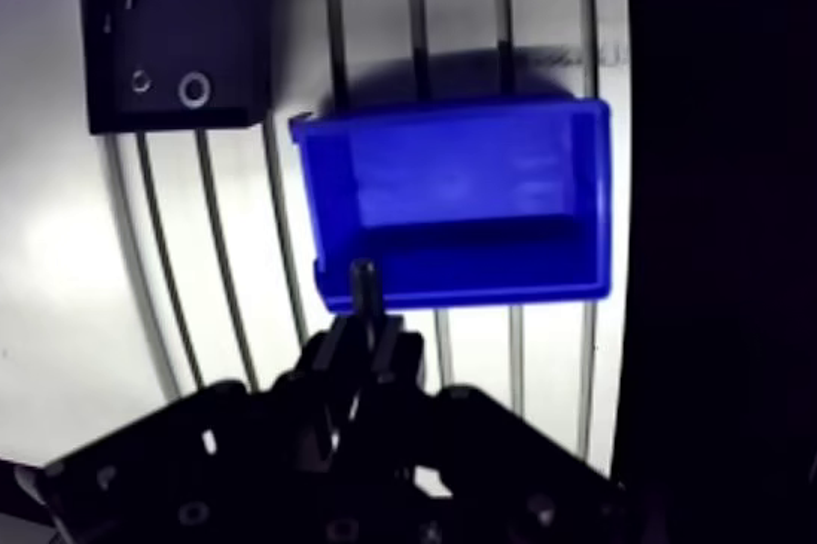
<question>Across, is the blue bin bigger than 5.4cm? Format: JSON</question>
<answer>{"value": true}</answer>
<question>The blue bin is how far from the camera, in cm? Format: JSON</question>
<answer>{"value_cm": 34.7}</answer>
